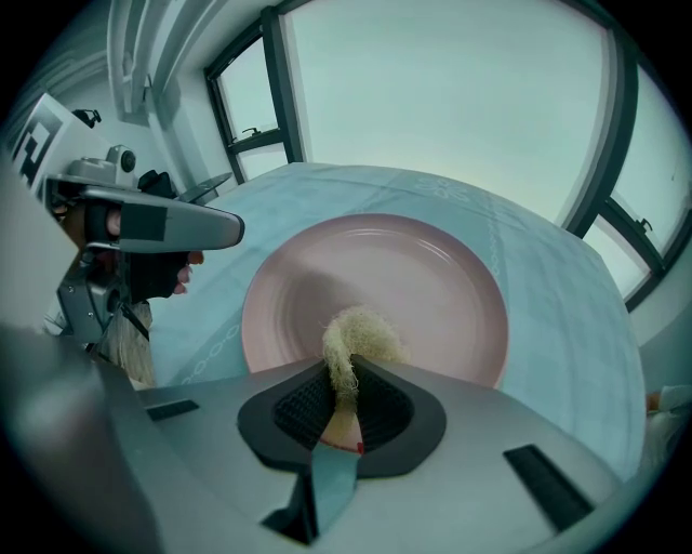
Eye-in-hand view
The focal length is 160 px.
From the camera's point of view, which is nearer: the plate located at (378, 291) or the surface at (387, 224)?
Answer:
plate located at (378, 291)
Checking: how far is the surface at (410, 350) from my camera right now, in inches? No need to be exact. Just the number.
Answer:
5
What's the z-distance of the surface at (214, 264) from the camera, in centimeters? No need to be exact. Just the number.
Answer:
23
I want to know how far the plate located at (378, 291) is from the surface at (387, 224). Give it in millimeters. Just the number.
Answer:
104
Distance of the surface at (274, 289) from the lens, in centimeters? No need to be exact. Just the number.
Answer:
17
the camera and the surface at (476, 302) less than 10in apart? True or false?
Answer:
true
